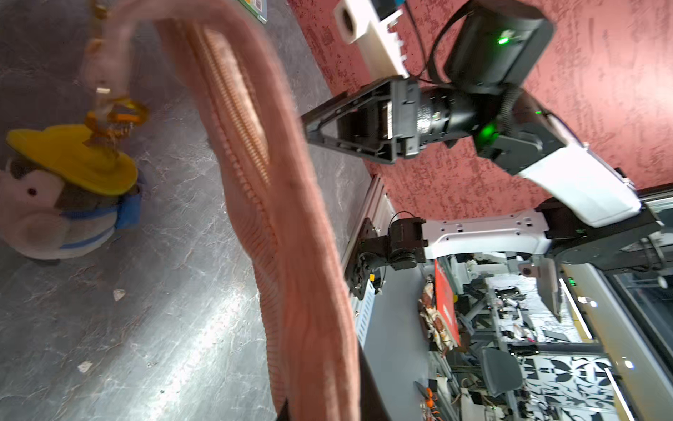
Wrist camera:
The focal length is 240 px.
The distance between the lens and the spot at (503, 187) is 0.695 m.
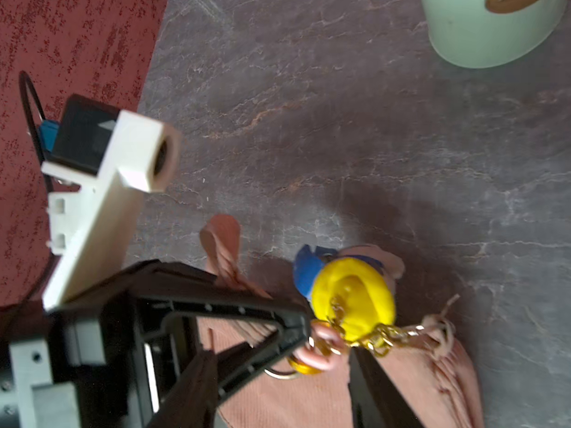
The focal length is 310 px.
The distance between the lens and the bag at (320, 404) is 0.301 m.
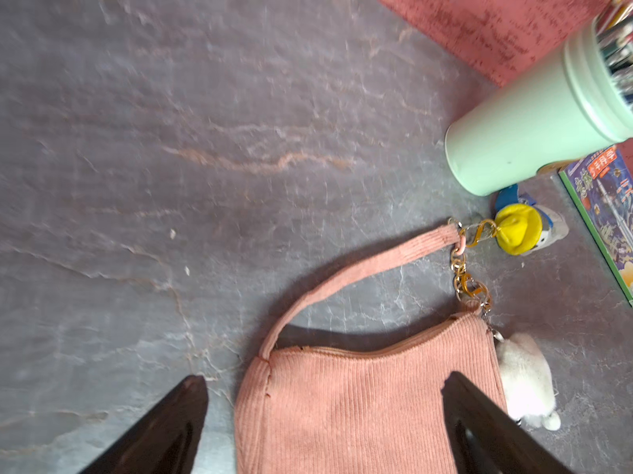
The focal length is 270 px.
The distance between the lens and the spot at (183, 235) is 0.210 m.
